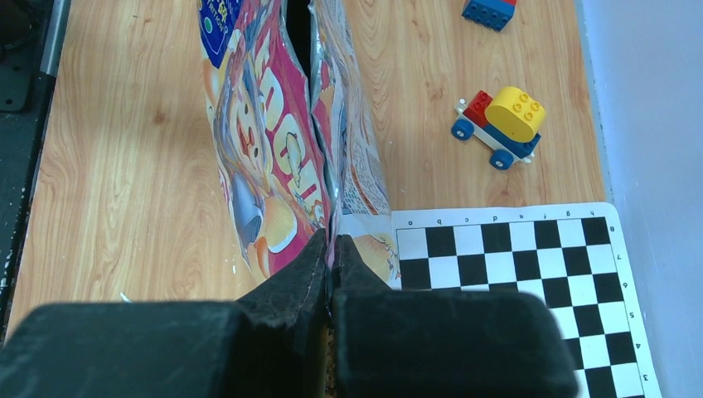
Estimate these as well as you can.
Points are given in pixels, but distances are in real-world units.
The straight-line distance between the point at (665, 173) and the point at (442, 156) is two hundred seventy-six millimetres.
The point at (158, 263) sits three hundred eighty-two millimetres from the camera.
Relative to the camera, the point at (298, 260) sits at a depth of one hundred nine millimetres.
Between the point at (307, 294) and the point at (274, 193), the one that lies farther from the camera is the point at (274, 193).
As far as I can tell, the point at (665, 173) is four hundred forty millimetres from the camera.
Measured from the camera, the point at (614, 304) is four hundred fifty-five millimetres away.
